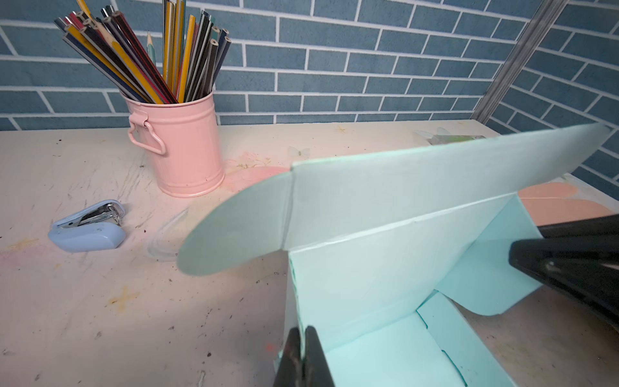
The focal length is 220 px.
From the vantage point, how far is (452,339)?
190 millimetres

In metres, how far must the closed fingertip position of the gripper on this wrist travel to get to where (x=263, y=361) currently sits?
0.115

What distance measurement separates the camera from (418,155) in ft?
0.251

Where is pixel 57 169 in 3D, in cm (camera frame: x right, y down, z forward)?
(-35.3, -5.8, 31.5)

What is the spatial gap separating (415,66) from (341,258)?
2.014 ft

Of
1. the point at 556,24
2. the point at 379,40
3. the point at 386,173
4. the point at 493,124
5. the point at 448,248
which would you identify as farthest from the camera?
the point at 493,124

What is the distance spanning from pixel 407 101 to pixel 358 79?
17.7 centimetres

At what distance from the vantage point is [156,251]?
242 mm

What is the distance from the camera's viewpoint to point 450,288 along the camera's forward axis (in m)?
0.178

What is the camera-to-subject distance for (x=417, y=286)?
6.85 inches

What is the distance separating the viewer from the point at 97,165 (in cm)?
33.0

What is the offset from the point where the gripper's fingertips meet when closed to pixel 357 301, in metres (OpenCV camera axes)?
(0.039, 0.006, 0.053)

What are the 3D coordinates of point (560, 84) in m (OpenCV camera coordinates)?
(0.637, -0.293, 0.537)

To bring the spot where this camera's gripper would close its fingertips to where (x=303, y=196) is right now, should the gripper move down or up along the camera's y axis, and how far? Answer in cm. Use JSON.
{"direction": "up", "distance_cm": 5.5}

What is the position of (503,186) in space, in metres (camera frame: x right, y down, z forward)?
(0.106, -0.012, 0.114)

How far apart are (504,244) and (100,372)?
300 mm

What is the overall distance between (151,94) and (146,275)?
0.169 m

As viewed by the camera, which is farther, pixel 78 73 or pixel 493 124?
pixel 493 124

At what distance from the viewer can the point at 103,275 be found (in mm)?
218

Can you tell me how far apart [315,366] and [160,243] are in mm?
245

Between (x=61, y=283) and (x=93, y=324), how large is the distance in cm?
6.0

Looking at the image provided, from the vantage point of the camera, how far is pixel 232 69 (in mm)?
429

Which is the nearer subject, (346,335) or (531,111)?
(346,335)

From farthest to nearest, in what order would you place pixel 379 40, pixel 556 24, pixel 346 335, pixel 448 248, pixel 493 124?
pixel 493 124 → pixel 556 24 → pixel 379 40 → pixel 346 335 → pixel 448 248

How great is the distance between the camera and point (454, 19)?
49.0cm

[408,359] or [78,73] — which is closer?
[408,359]

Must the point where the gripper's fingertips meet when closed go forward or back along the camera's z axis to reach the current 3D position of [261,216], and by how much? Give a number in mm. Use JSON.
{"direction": "back", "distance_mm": 23}
